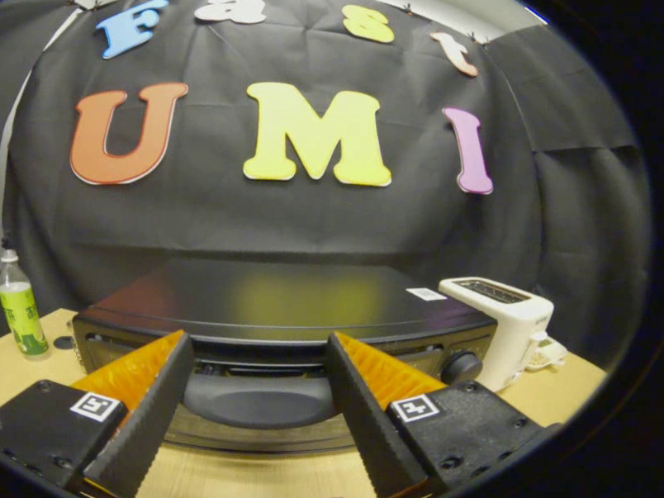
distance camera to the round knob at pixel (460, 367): 173 millimetres
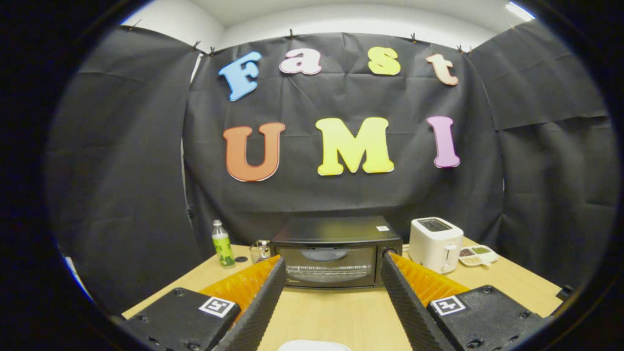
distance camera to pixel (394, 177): 831 millimetres
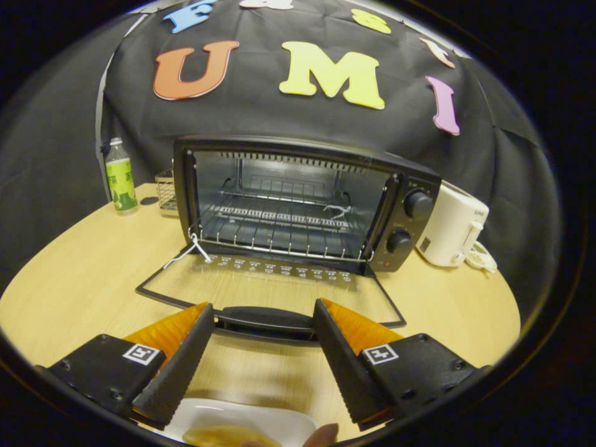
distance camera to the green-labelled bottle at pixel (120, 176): 296 millimetres
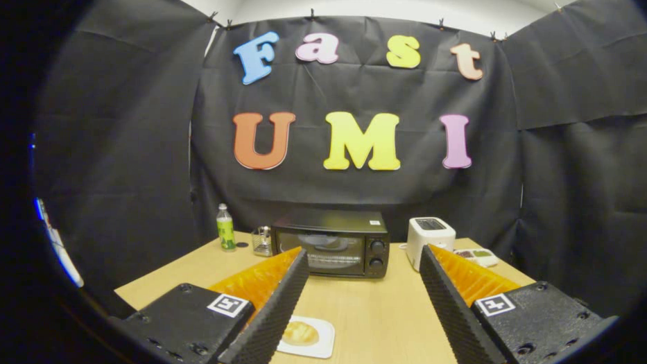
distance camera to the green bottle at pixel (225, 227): 767 millimetres
